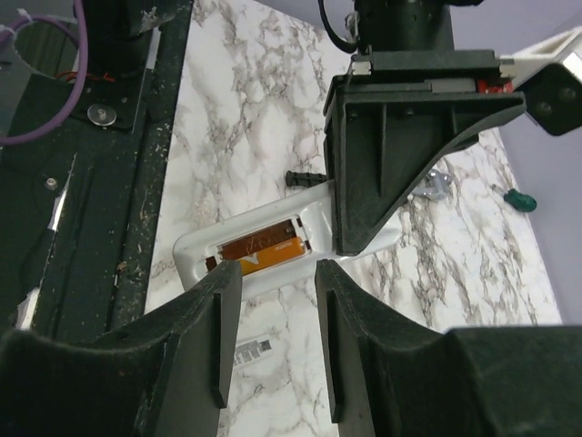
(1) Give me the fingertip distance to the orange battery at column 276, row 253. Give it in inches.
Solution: 2.0in
